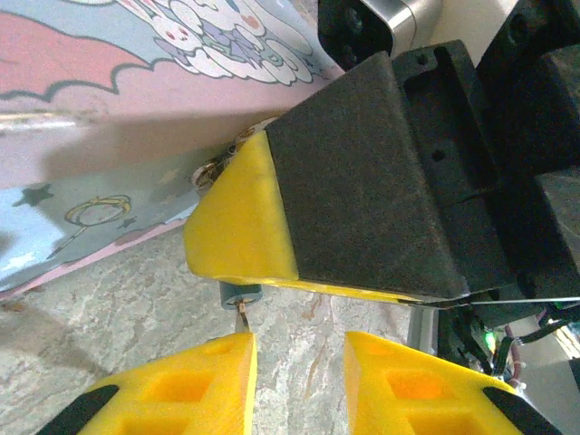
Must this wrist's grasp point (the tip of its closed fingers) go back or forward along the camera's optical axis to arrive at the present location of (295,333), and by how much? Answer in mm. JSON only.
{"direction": "forward", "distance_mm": 86}

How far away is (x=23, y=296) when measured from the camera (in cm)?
10.4

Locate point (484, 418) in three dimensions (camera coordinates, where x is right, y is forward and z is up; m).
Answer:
(0.031, 0.056, -0.032)

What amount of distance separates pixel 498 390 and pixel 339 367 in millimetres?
137

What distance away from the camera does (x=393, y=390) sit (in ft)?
0.231

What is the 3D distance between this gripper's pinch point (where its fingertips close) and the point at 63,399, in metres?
0.067

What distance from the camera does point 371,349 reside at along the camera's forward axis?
78 mm

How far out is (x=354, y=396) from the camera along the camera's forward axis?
7.7cm

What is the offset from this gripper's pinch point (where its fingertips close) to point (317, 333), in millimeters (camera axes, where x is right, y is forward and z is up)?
(14, 98, -28)

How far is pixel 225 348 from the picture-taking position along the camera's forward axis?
8.0cm

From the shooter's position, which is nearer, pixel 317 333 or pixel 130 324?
pixel 130 324

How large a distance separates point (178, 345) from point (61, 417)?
0.075 m

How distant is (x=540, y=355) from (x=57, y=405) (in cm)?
61.5

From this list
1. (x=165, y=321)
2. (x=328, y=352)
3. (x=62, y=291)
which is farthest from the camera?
(x=328, y=352)

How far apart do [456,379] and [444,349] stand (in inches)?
10.16

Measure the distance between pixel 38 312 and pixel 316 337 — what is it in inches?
5.06

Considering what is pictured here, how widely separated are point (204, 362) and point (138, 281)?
0.232 ft

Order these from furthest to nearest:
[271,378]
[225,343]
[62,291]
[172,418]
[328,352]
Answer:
1. [328,352]
2. [271,378]
3. [62,291]
4. [225,343]
5. [172,418]

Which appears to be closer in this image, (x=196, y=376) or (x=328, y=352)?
(x=196, y=376)

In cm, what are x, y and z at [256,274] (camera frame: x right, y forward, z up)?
(-0.7, 7.7, -1.2)

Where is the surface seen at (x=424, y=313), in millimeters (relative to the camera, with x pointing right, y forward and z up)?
(116, 302, -81)

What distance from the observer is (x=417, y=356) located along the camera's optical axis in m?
0.074

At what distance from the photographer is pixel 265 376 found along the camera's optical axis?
153 mm

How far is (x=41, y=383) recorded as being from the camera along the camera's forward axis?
3.81 inches

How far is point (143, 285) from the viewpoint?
0.133m

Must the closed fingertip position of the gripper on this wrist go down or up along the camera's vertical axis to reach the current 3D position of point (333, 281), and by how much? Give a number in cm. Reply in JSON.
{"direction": "up", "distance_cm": 2.2}

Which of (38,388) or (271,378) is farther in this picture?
(271,378)
